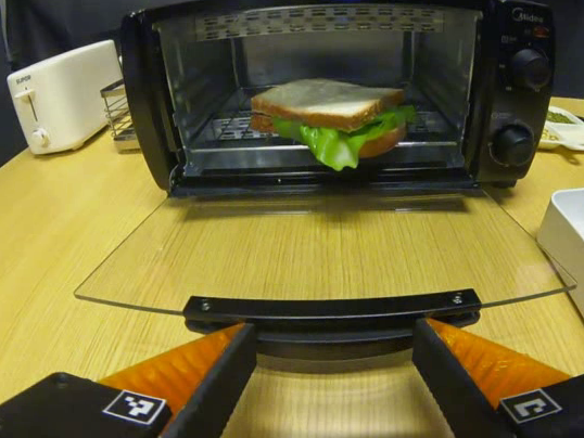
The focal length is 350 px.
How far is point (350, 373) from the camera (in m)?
0.165
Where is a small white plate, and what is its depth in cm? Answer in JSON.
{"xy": [572, 136], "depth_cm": 38.5}
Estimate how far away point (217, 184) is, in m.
0.287
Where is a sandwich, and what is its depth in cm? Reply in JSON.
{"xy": [340, 117], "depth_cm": 24.7}
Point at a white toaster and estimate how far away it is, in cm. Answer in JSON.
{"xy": [55, 87], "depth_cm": 34.2}
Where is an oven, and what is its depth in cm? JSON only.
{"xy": [466, 33], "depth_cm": 23.7}
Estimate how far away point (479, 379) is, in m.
0.088
